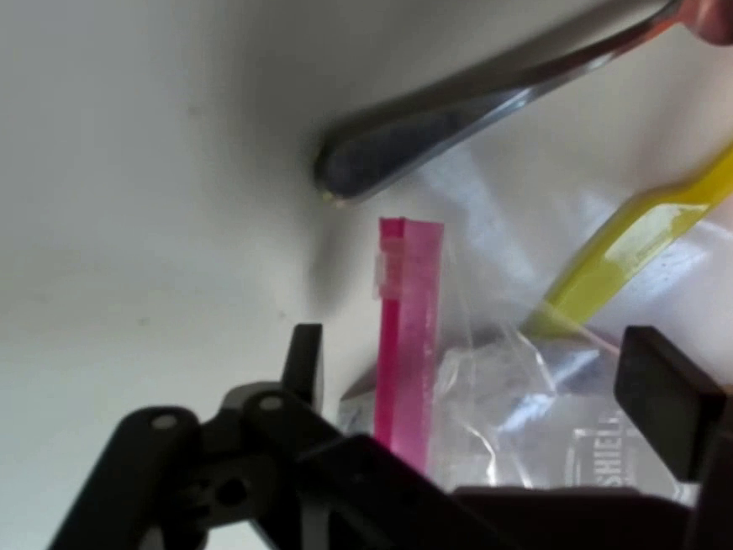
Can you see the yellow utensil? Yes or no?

Yes

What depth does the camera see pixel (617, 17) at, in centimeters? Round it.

16cm

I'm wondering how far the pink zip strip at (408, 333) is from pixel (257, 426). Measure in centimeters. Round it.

5cm

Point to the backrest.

Not in this picture

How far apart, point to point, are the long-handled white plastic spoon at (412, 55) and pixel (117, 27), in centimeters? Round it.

Not in view

